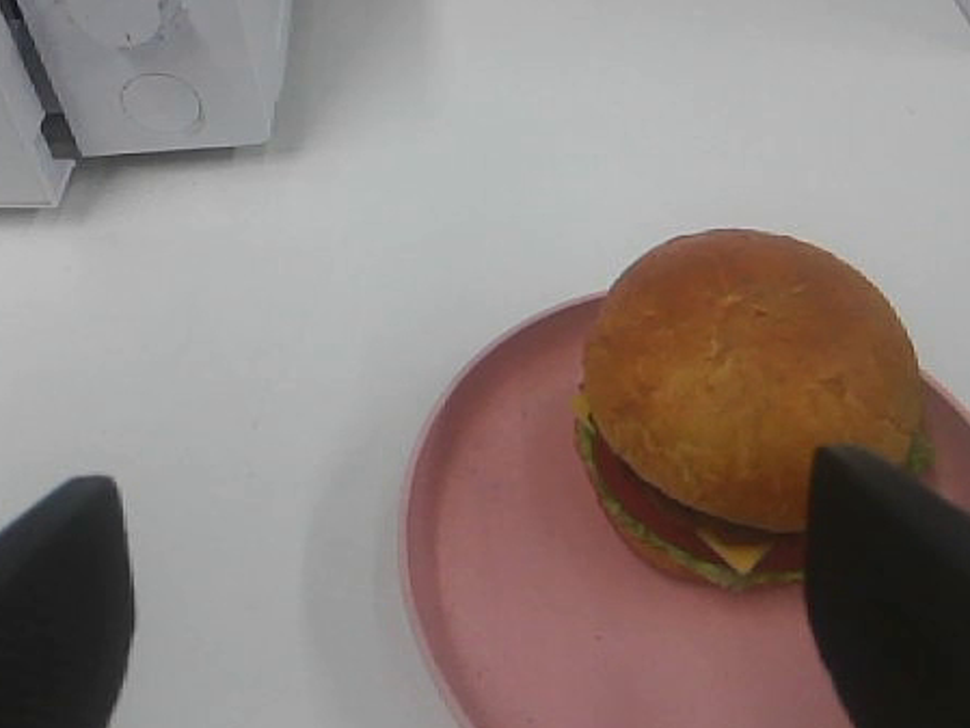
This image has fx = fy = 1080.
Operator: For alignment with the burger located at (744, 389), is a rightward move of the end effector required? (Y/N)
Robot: Y
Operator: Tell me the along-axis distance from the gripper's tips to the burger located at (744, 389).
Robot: 17.8 centimetres
